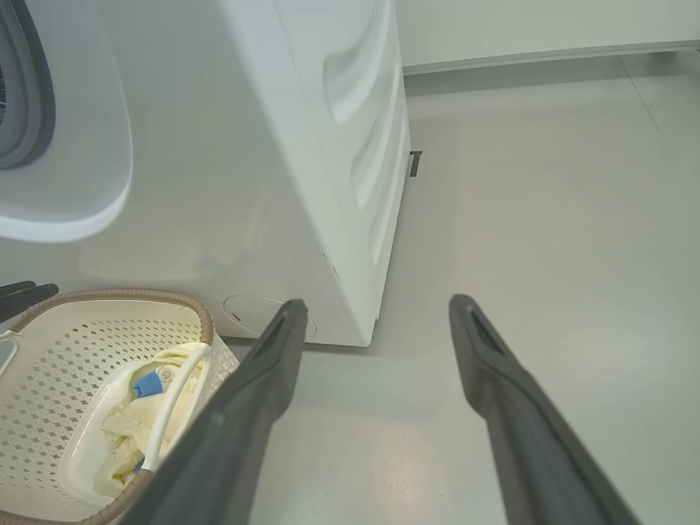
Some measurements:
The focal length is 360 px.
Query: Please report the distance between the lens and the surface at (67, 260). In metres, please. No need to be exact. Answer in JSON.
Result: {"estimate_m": 0.41}
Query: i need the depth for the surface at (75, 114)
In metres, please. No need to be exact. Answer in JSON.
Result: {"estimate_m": 0.27}
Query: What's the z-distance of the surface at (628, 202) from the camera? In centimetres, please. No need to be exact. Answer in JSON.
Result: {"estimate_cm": 49}
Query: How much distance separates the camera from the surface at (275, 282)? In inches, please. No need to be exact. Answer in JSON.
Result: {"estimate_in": 14}
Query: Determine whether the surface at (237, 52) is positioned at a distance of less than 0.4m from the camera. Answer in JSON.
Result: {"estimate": true}
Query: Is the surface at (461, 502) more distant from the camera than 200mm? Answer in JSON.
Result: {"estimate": true}
